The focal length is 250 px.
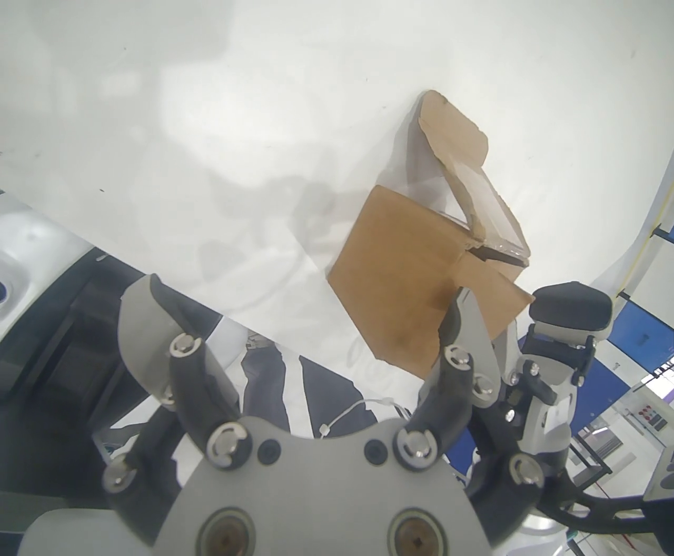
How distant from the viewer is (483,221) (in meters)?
0.119

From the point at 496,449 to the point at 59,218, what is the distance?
203 millimetres

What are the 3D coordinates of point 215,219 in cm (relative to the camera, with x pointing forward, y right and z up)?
(14.4, -6.5, 3.3)

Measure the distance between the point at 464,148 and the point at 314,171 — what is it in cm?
10.4

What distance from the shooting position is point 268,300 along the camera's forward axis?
196 millimetres

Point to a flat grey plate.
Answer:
(315, 489)

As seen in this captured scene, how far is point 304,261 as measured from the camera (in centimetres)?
18.6

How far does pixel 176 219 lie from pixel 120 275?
525 mm

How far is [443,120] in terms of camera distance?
0.151 m

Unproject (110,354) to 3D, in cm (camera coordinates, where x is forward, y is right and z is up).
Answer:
(54.9, -49.4, -17.4)

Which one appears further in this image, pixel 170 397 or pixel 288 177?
pixel 288 177

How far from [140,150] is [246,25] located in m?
0.071

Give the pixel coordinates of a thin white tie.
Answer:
(353, 405)

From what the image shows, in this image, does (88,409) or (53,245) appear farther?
(88,409)

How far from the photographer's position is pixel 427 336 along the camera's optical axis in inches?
5.63

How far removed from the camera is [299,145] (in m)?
0.137

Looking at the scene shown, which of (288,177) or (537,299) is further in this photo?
(537,299)

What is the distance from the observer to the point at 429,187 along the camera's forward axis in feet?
0.621

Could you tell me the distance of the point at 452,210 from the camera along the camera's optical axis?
21.3cm
